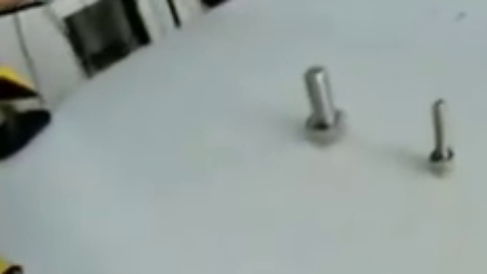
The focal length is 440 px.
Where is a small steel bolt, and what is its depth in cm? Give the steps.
Location: (325, 126)
Endpoints: (325, 70), (325, 143)
Size in pixels = 143 - 70 = 73 px
Real size ≈ 6.4 cm
Distance = focal length · real size / size in pixels = 440 · 6.4 / 73 = 38.6 cm
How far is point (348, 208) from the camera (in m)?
0.309
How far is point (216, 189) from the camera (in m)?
0.369
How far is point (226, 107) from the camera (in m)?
0.491
